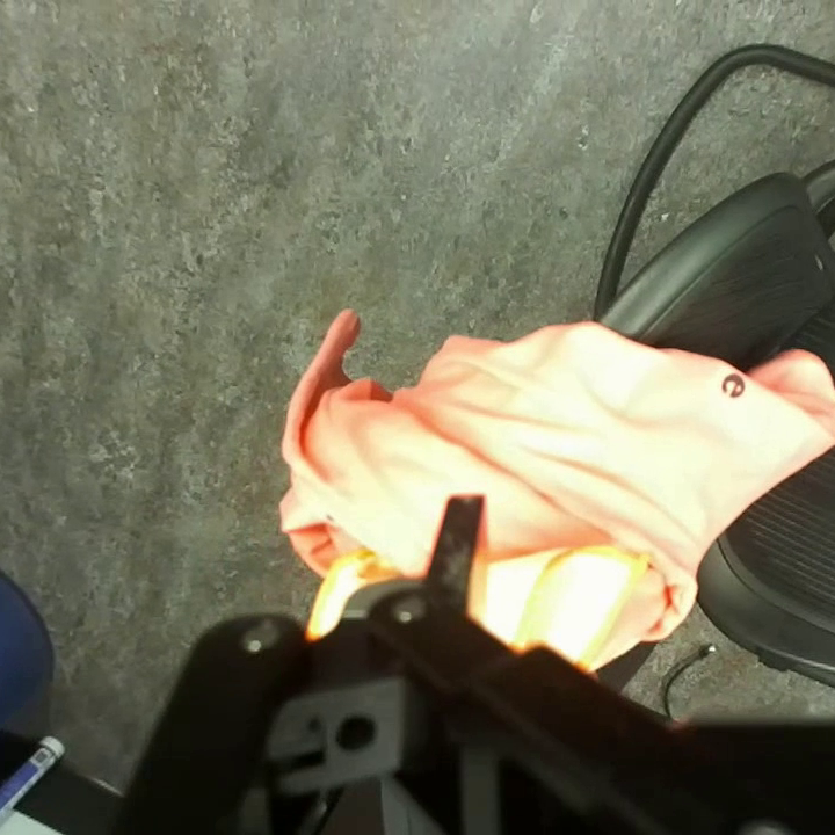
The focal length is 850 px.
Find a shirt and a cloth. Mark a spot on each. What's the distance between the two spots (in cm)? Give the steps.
Shirt: at (589, 441), depth ≈ 36.1 cm
Cloth: at (583, 604), depth ≈ 35.2 cm
Difference in the image plane ≈ 6.8 cm
Depth difference = 36.1 - 35.2 = 0.9 cm
Distance = √(difference in the image plane² + depth difference²) = √(6.8² + 0.9²) = 6.9 cm
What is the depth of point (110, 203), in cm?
147.7
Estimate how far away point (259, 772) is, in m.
0.087
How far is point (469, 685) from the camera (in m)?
0.093
